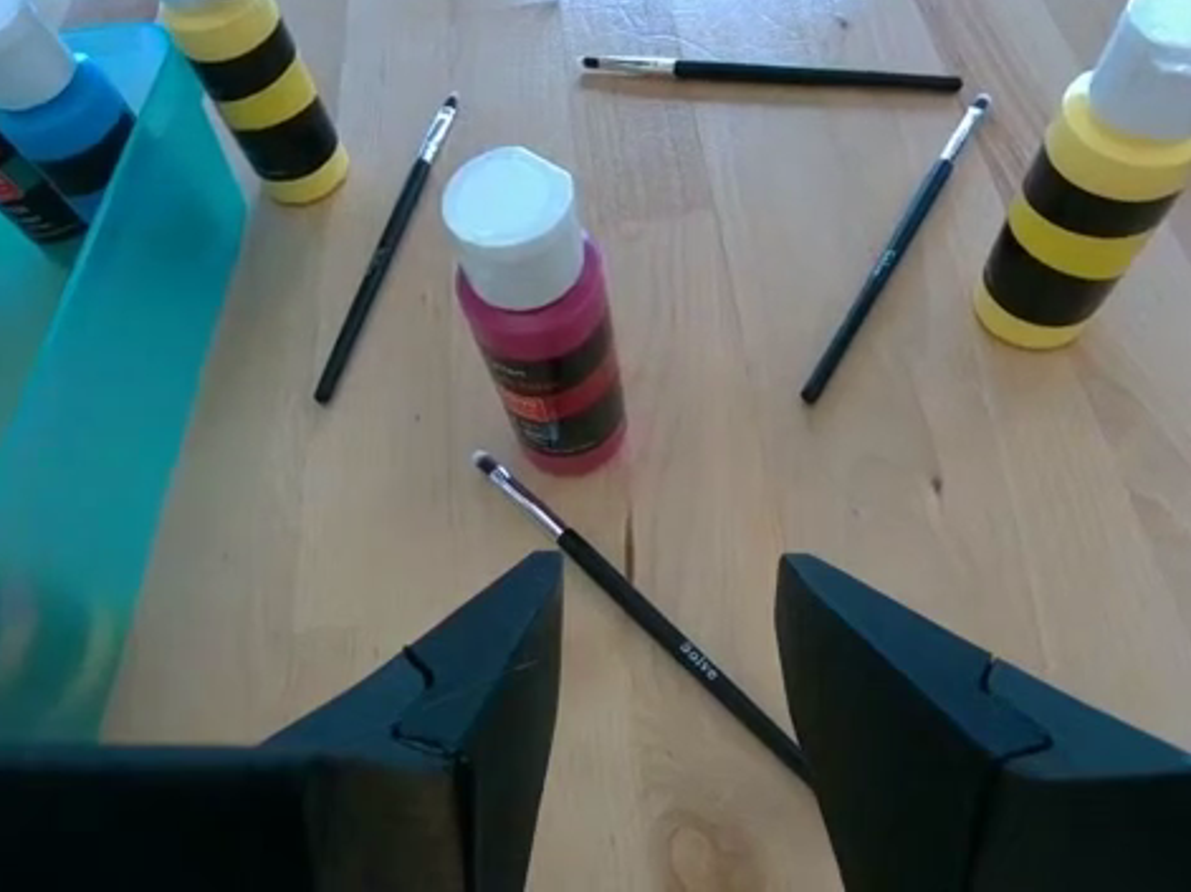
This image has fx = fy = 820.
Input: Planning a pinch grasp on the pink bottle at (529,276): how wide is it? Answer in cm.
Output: 3.1
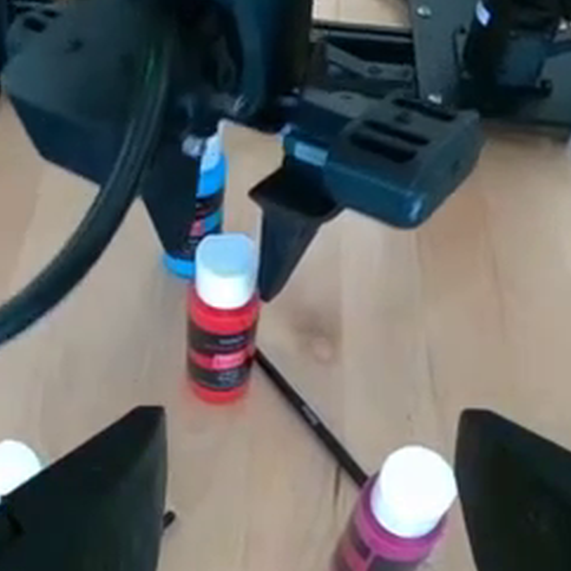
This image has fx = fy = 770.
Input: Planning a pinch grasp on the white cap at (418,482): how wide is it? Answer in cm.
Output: 2.5
